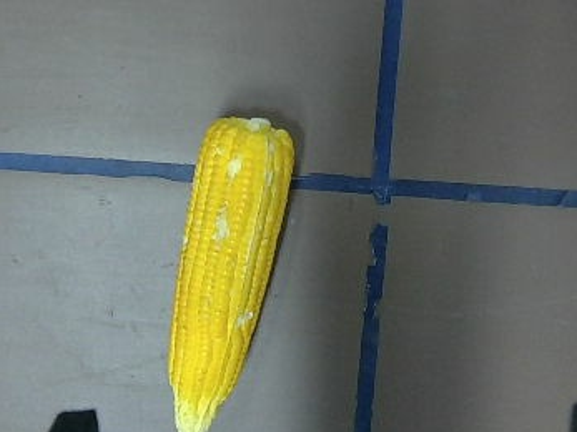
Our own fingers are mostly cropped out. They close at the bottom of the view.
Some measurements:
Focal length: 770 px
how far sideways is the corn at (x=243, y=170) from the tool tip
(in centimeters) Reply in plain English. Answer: Measured sideways from the fingers, the position of the corn at (x=243, y=170) is 2.7 centimeters left.
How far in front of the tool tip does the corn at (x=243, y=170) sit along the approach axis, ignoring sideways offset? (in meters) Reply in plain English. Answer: The gripper's remaining advance to be level with the corn at (x=243, y=170) is 0.236 meters.
